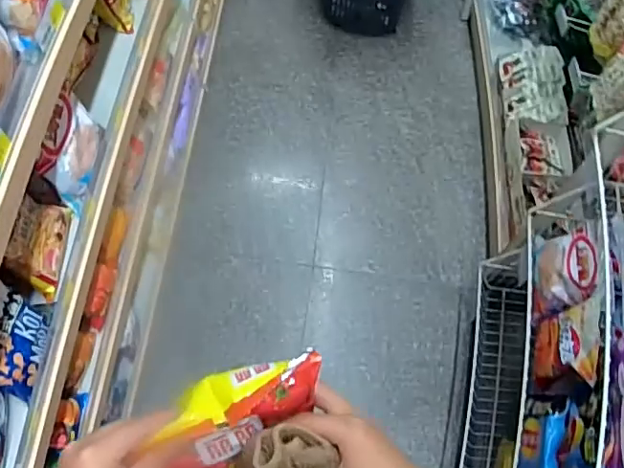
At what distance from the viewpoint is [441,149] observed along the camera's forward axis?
176.8 centimetres

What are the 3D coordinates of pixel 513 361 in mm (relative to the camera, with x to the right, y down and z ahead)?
(545, 330, 1464)

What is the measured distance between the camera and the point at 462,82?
1872 millimetres

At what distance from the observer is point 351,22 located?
1856 mm

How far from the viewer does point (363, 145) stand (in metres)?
1.754

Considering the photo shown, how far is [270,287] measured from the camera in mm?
1556

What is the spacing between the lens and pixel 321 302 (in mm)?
1552

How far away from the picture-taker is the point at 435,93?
1.834m

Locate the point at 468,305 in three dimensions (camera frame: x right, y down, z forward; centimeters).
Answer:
(43.7, 19.6, 157.4)

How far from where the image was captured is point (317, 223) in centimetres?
163.3

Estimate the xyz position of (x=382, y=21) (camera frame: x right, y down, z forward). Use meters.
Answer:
(0.255, -0.681, 1.830)

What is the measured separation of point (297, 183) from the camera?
167.6 centimetres
